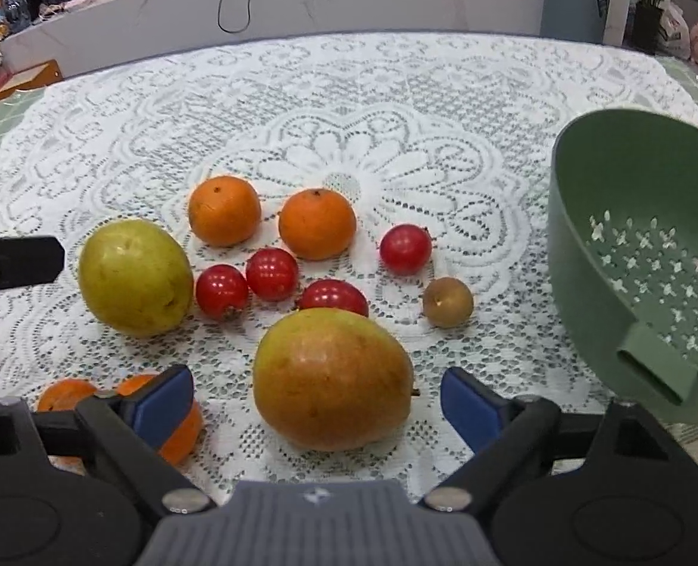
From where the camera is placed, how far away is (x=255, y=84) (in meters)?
0.430

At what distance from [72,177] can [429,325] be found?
347 millimetres

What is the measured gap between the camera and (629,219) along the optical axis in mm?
268

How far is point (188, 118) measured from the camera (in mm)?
397

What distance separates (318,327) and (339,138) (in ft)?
0.713

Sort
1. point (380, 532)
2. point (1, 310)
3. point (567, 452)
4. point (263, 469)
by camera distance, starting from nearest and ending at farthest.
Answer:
point (380, 532) → point (567, 452) → point (263, 469) → point (1, 310)

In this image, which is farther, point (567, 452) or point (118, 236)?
point (118, 236)

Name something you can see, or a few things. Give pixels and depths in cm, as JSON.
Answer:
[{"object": "green colander bowl", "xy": [683, 271], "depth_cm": 24.9}, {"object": "red-orange mango", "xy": [332, 378], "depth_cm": 16.5}, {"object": "small brown fruit", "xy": [447, 303], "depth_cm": 22.2}]

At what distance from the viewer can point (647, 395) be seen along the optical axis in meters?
0.149

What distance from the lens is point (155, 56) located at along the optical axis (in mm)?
1562

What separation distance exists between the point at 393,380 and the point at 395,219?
142 millimetres

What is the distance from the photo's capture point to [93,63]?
1.556 meters

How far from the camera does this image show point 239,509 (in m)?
0.052

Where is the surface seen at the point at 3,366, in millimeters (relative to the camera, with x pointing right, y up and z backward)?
(-229, -60, -230)

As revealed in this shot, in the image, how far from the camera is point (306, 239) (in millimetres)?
253

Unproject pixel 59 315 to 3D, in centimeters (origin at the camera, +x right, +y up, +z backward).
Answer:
(-19.4, -2.4, -25.5)

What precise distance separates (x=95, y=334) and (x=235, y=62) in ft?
1.246

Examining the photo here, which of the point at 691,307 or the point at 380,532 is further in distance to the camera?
the point at 691,307
